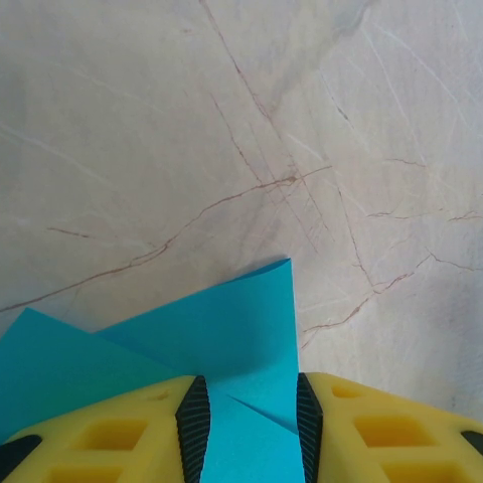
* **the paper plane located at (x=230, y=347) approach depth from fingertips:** 0.007 m
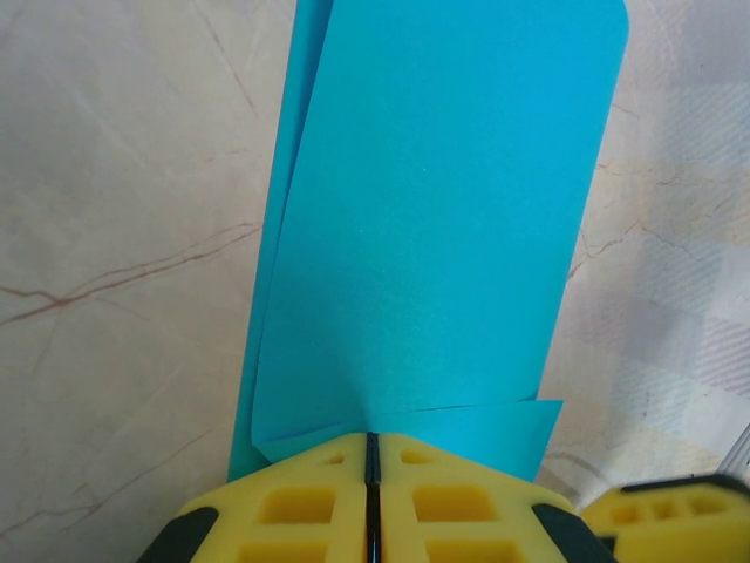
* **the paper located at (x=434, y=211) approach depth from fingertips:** 0.020 m
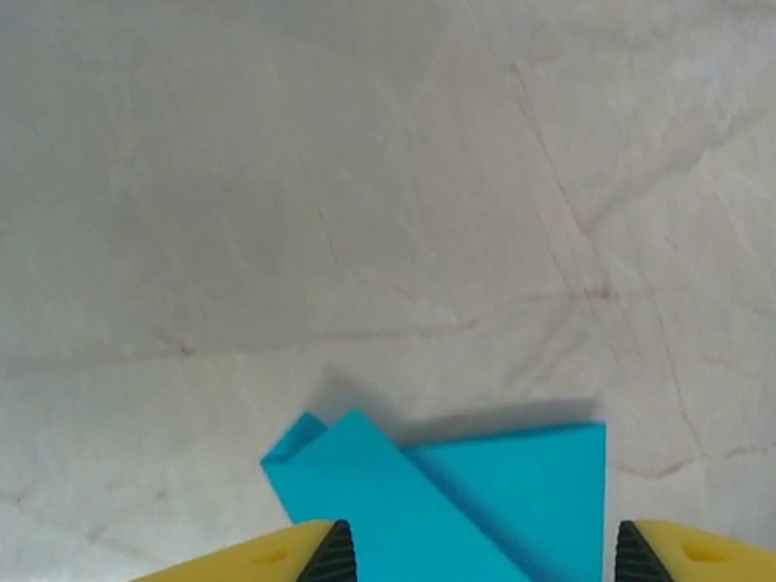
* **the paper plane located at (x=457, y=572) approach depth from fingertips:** 0.038 m
